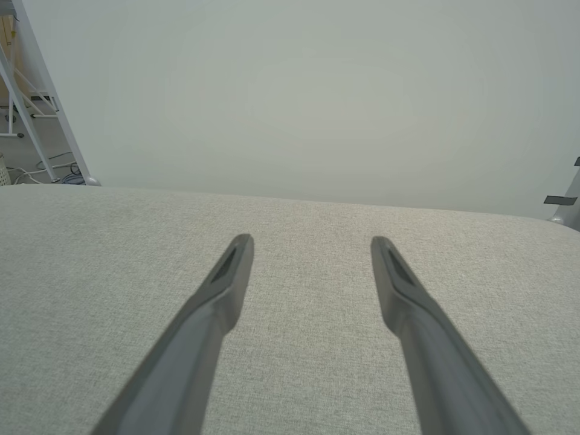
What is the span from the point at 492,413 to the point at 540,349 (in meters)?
0.276

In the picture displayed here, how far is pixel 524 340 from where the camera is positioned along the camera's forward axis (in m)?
0.249

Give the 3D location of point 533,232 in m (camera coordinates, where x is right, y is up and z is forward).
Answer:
(0.344, -0.021, 0.398)

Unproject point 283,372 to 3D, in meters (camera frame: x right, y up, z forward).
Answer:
(-0.005, -0.122, 0.232)

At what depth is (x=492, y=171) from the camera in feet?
1.969

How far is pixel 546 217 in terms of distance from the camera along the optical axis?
63.6 centimetres

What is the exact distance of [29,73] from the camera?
88.49 inches

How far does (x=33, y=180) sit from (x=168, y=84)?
120.8 centimetres

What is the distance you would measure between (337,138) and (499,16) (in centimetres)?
33.8

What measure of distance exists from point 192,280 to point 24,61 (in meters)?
2.934

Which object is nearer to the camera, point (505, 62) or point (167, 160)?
point (505, 62)

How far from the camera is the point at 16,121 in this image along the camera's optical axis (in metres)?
2.050

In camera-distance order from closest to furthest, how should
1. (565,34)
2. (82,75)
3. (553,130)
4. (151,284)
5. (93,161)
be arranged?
1. (151,284)
2. (565,34)
3. (553,130)
4. (82,75)
5. (93,161)

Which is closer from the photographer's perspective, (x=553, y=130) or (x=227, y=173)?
(x=553, y=130)

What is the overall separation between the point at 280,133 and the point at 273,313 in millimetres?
459

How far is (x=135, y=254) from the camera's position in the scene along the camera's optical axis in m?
0.353

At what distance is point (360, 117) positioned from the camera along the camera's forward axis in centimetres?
59.3

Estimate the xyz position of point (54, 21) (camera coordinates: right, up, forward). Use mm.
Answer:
(-494, 412, 611)

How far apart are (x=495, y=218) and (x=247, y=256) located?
0.467 meters

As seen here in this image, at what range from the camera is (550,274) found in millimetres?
321

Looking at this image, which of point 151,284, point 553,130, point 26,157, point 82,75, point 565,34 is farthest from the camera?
point 26,157

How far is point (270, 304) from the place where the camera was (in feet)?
0.941

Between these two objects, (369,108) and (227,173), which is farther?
(227,173)
